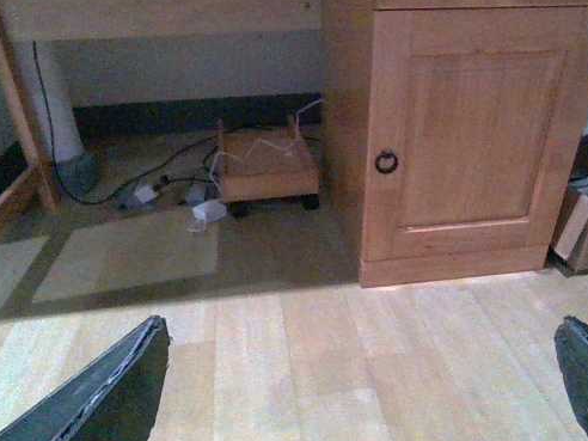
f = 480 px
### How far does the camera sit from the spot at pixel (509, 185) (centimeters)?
90.5 centimeters

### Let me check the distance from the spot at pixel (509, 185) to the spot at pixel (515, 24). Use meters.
0.299 meters

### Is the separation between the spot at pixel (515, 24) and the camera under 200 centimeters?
Yes

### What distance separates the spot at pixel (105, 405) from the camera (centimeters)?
7.7 centimeters

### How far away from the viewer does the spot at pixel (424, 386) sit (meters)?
0.759 meters

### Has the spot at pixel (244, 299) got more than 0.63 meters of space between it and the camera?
Yes

